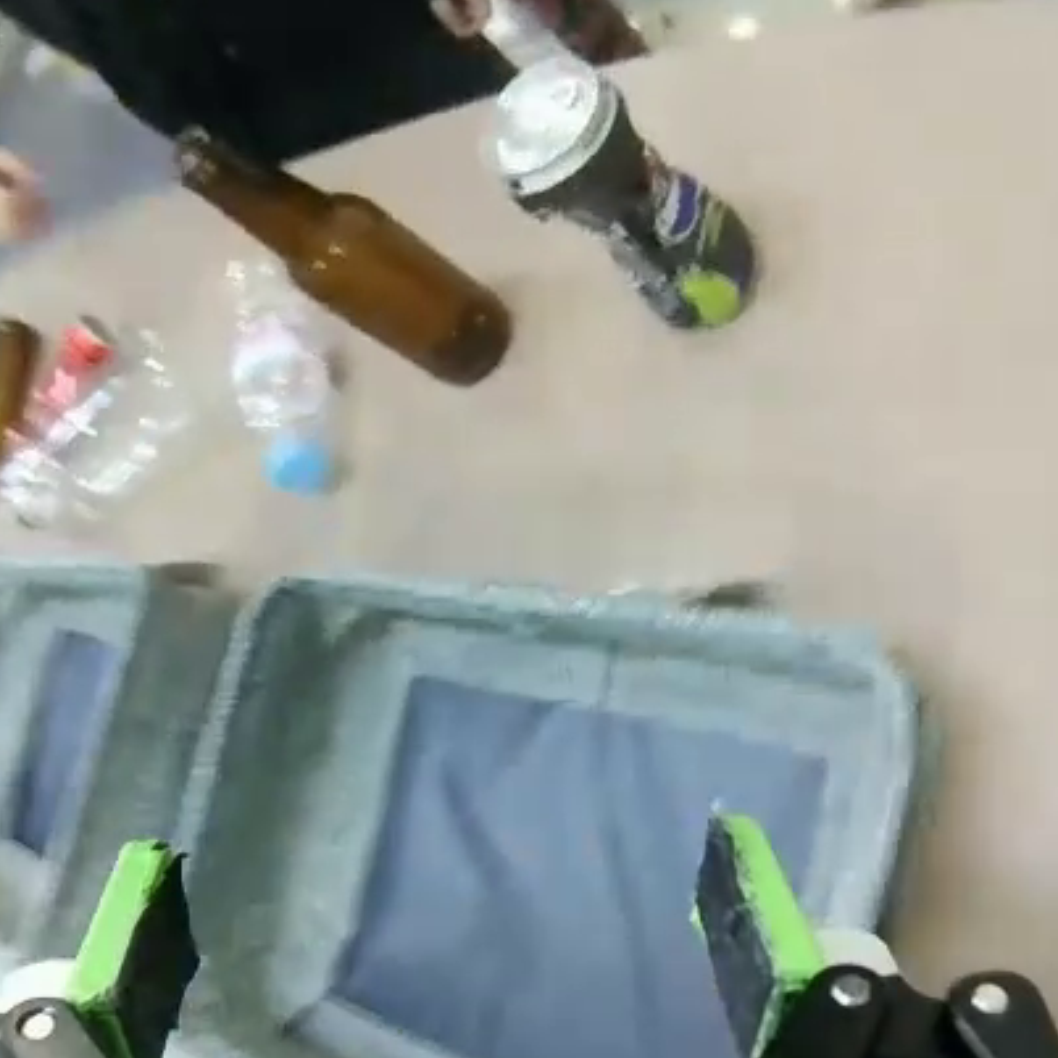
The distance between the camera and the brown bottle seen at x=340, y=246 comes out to 397mm.
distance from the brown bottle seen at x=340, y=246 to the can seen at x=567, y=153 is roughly 124mm
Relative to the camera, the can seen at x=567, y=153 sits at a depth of 307mm.
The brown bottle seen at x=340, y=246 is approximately 49mm in width.
